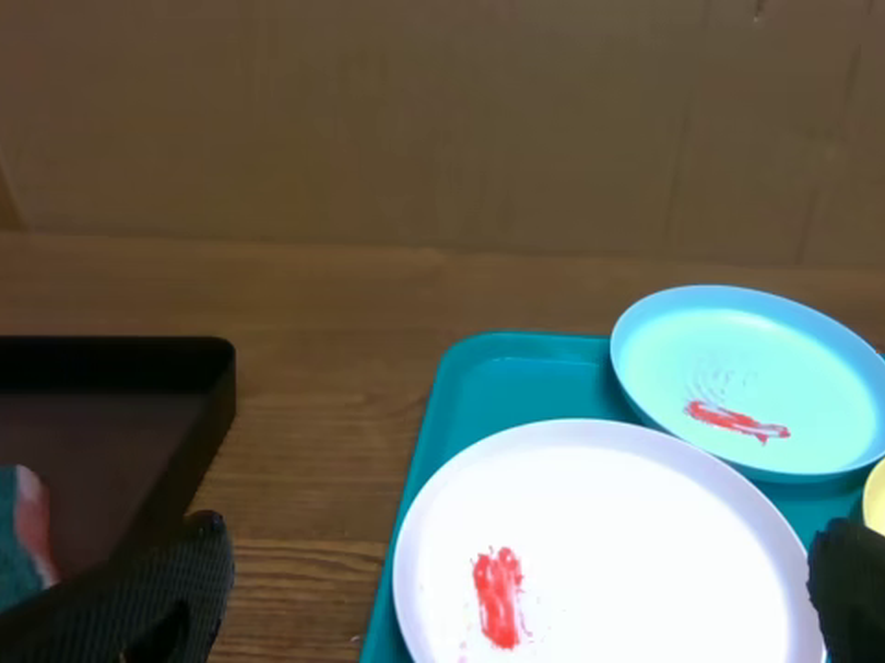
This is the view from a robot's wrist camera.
If you cut the picture in two and binned the half without the light blue plate at pixel column 749, row 374, which half, right or left, did you bin?
Answer:
left
Once the photo is flipped left to right, which side of the frame holds the light blue plate at pixel column 749, row 374, right or left?
Answer:
left
